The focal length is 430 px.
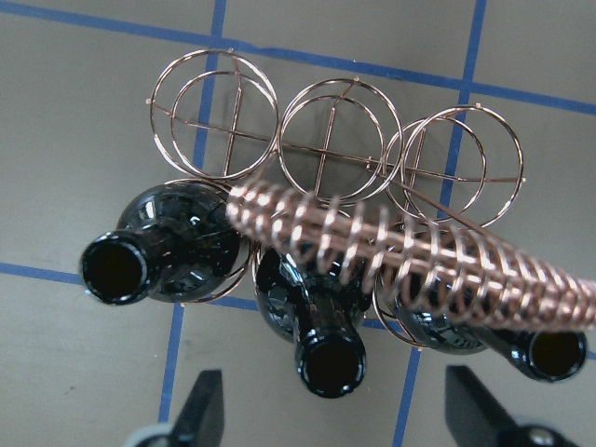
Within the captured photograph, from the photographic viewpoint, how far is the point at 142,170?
401mm

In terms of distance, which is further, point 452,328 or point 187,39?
point 187,39

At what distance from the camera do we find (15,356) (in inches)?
16.40

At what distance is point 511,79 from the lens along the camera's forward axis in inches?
15.91

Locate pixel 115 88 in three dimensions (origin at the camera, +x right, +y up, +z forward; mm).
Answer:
(-172, 120, 392)

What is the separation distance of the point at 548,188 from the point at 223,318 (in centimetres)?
33.8

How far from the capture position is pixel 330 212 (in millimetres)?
92

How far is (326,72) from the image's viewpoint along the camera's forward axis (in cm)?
39.7

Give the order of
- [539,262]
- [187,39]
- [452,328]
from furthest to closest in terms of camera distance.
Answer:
[187,39] > [452,328] > [539,262]

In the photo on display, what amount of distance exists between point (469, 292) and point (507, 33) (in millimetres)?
391

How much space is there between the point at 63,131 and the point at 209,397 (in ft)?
1.167

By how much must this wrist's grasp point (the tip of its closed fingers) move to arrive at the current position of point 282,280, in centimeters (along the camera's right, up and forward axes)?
(-2.3, 2.5, 9.2)

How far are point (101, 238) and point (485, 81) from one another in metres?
0.374

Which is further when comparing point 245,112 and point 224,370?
point 224,370

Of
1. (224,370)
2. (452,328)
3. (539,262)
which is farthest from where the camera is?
(224,370)

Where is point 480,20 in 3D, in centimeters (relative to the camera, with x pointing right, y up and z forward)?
(16.4, 18.6, 39.8)

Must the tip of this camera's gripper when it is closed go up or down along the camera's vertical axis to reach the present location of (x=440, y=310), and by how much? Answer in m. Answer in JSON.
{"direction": "up", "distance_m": 0.040}

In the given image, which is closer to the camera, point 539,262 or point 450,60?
point 539,262

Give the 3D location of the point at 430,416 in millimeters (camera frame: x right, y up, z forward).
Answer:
(129, -199, 436)

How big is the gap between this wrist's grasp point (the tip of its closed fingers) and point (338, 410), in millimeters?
303

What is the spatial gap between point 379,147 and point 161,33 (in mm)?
225

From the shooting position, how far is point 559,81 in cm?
40.6

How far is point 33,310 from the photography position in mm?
412

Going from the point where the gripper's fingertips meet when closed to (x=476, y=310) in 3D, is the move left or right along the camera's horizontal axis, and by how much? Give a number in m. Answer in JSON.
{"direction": "right", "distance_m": 0.027}

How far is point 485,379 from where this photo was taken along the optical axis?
43.5cm

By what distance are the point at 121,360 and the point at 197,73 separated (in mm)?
285

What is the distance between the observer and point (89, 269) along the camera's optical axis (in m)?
0.154
